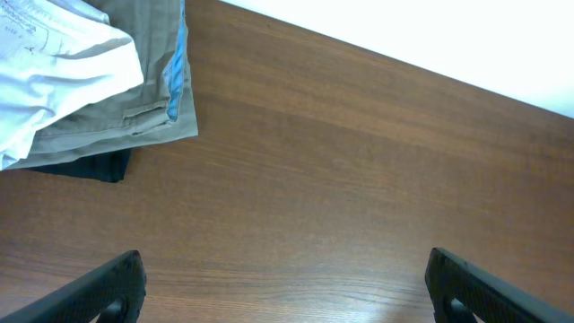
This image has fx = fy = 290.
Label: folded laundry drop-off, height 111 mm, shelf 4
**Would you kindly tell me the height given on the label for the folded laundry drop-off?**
111 mm

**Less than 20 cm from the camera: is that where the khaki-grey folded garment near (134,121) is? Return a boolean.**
False

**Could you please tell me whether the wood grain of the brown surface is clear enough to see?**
Yes, it is visible

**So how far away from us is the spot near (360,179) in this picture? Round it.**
48 cm

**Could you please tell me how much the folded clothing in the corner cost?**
I'm sorry, but the photo can't show what the clothing cost.

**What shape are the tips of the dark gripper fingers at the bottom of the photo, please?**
Tapered, with rounded ends

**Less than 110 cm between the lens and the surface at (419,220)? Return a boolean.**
True

